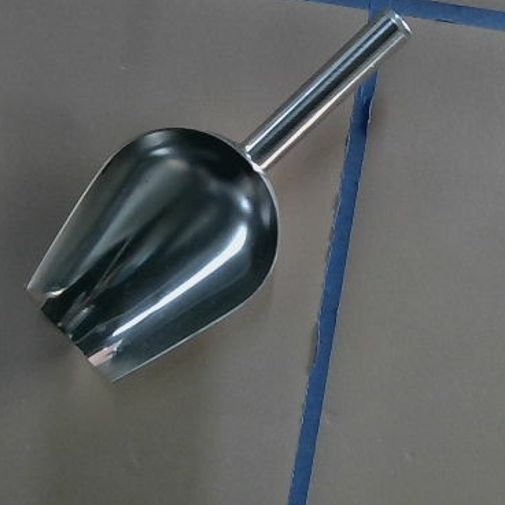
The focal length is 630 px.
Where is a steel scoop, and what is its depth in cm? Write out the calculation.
Position in the image: (168, 242)
Endpoints: (68, 335), (397, 17)
Apparent span = √((397 - 68)² + (335 - 17)²) = 458 px
Physical span ≈ 23.4 cm
Depth = focal length × physical span / apparent span = 630 × 23.4 / 458 = 32.2 cm
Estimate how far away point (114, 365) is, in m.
0.34
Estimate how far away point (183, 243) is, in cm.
32.2
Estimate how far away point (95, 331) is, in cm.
33.6
